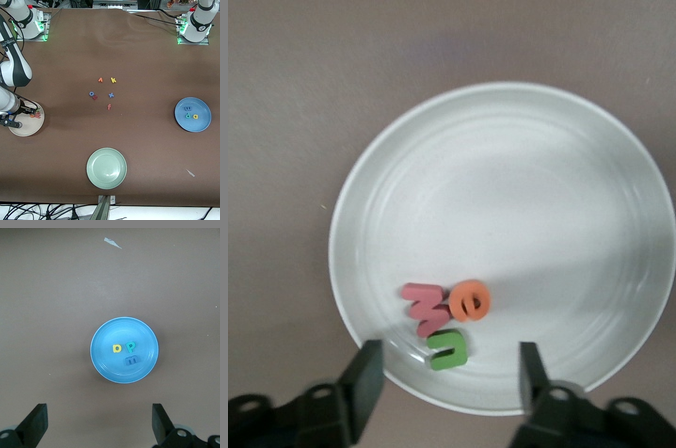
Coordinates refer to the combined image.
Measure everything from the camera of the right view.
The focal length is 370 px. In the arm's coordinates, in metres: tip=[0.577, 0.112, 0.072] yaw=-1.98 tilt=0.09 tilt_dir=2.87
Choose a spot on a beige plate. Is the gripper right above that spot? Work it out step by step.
Beige plate: pixel (550, 207)
Where the gripper would land: (457, 301)
Error right in the picture ≈ 0.057 m
Error up in the picture ≈ 0.059 m
Picture right, in the arm's axes = (cos(yaw), sin(yaw)) = (cos(-1.98), sin(-1.98)) = (-0.398, -0.917)
Picture up, in the arm's axes = (-sin(yaw), cos(yaw)) = (0.917, -0.398)
Move = error right · picture right + error up · picture up = 0.057 · (-0.398, -0.917) + 0.059 · (0.917, -0.398) = (0.031, -0.076) m
Goal = tip + move = (0.577, 0.112) + (0.031, -0.076) = (0.608, 0.036) m
Distance to move = √(0.031² + (-0.076)²) = 0.082 m
Lined up (within 0.02 m)? 0.082 ≥ 0.02, so no
